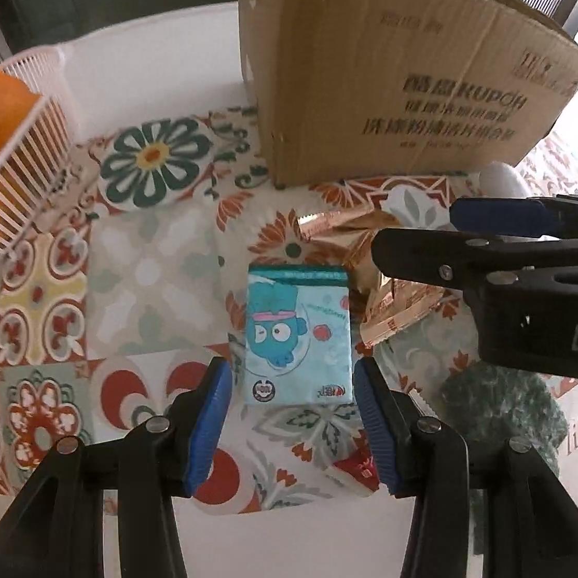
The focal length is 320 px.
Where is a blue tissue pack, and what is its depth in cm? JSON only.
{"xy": [299, 342], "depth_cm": 15.2}
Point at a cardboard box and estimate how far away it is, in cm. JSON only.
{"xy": [390, 87], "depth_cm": 13.8}
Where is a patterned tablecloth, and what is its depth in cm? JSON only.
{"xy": [151, 290], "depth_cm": 18.4}
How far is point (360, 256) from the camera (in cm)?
16.4
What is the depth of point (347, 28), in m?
0.10
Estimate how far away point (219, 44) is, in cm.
28.5
